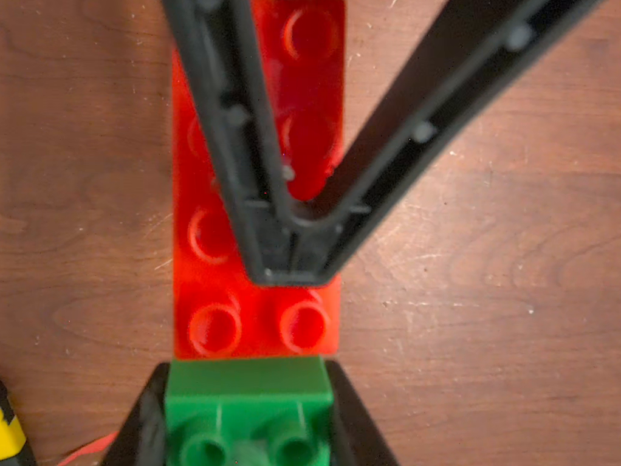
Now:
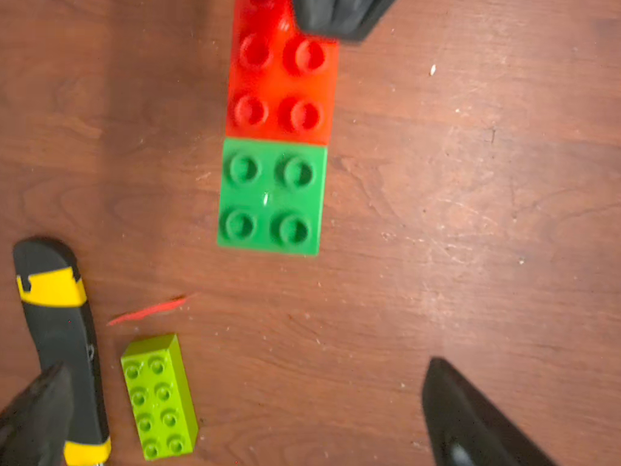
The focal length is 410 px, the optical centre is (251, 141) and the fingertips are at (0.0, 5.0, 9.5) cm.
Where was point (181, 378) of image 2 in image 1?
out of view
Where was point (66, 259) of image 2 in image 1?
out of view
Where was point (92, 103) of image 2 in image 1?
[8, 189]
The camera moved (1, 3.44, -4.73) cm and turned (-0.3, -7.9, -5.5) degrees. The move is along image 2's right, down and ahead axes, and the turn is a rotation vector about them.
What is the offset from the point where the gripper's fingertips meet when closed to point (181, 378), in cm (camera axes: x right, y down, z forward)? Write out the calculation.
Same point in image 1: out of view, so can't triangulate
Depth ~ 26.7 cm
Right of the camera ~ -4.6 cm
Down from the camera ~ 14.4 cm
From the fingertips = (right, down, depth) - fingertips = (-4.6, 14.4, 26.7) - (0.0, 5.0, 9.5) = (-4.6, 9.4, 17.2) cm
Between the fingers? no
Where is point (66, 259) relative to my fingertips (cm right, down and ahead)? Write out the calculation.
Same point in image 1: out of view, so can't triangulate
Depth ~ 26.4 cm
Right of the camera ~ -11.9 cm
Down from the camera ~ 7.1 cm
From the fingertips = (right, down, depth) - fingertips = (-11.9, 7.1, 26.4) - (0.0, 5.0, 9.5) = (-11.9, 2.1, 16.9) cm
Between the fingers? no
